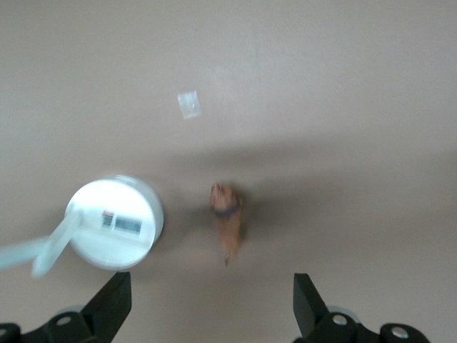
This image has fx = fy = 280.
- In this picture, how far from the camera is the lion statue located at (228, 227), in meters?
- 0.318 meters
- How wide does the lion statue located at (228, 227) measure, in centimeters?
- 3.3 centimeters
